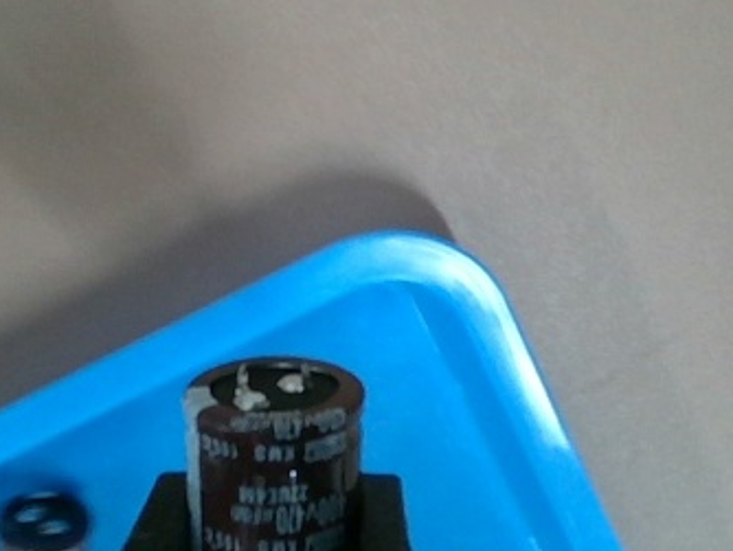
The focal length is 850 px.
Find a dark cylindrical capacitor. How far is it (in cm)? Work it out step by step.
Pixel: (271, 420)
Opposite edges: (194, 519), (358, 519)
Size in the image = 358 - 194 = 164 px
True size: about 2.7 cm
Depth = focal length * true size / size in the image = 850 * 2.7 / 164 = 14.0 cm
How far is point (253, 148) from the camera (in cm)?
24.5
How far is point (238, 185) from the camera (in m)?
0.249
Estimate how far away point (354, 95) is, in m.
0.243
